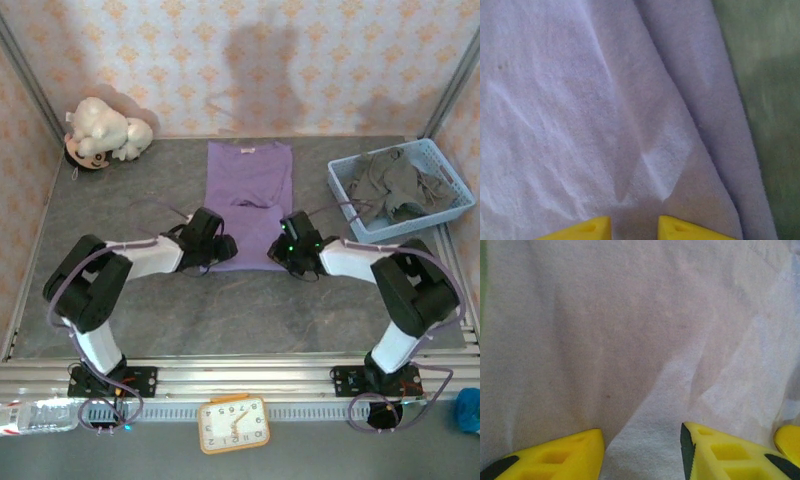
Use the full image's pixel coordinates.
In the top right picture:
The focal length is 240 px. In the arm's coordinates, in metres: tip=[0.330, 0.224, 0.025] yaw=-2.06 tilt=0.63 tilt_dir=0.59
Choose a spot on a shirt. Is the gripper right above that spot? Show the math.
Shirt: at (560, 103)
Where the gripper would land: (643, 221)
Gap right in the image ≈ -0.043 m
Gap up in the image ≈ 0.047 m
Image right, in the arm's axes = (cos(yaw), sin(yaw)) = (cos(-2.06), sin(-2.06)) = (-0.470, -0.883)
Image up, in the arm's axes = (-sin(yaw), cos(yaw)) = (0.883, -0.470)
Move = gap right * image right + gap up * image up = -0.043 * (-0.470, -0.883) + 0.047 * (0.883, -0.470) = (0.062, 0.016) m
Target = tip + move = (0.330, 0.224) + (0.062, 0.016) = (0.392, 0.240) m
Distance to move = sqrt(0.062^2 + 0.016^2) = 0.064 m
Lined up (within 0.02 m)? 0.064 >= 0.02, so no
